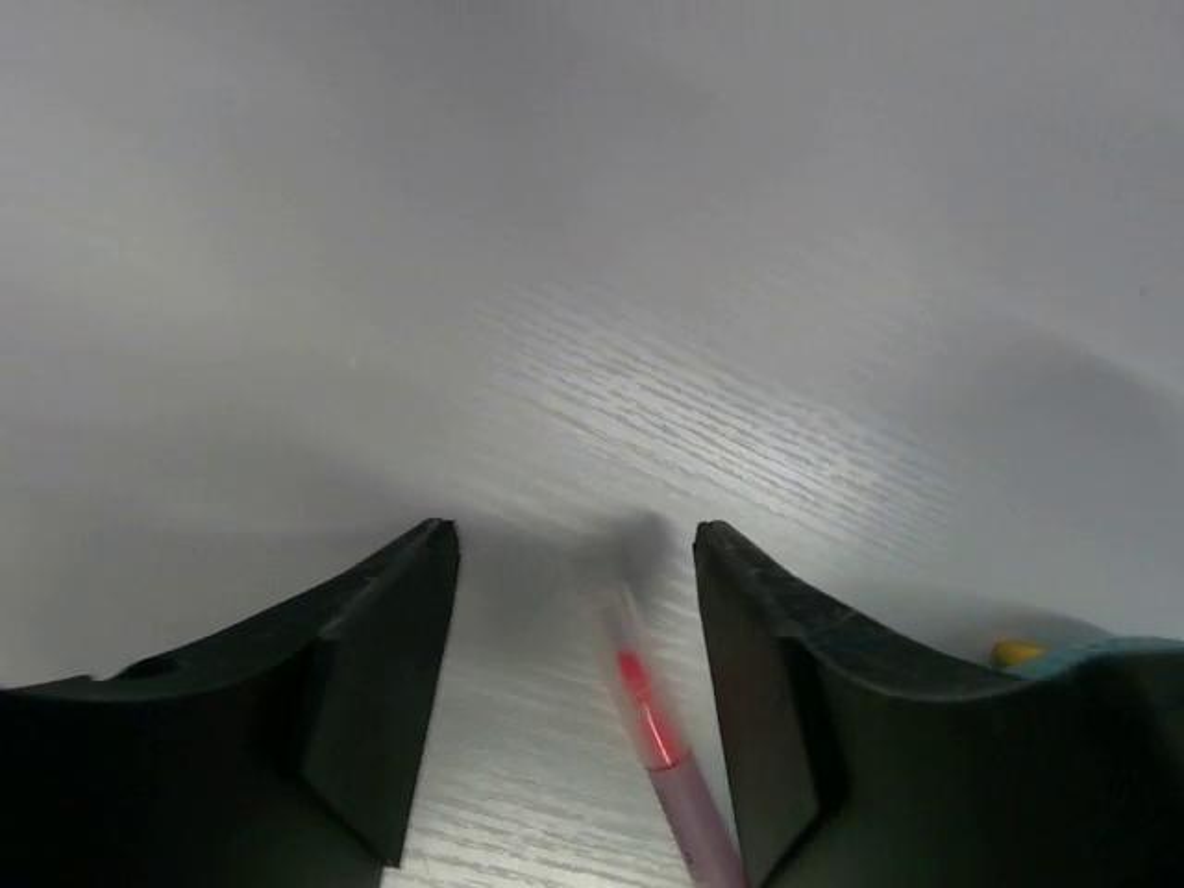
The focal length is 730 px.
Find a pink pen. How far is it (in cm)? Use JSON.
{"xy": [648, 711], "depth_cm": 16.0}
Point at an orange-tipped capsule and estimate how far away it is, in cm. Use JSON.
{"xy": [1009, 652], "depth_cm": 17.7}
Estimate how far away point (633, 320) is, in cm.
15.7
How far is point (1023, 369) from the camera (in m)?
0.179
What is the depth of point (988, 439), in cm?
17.7
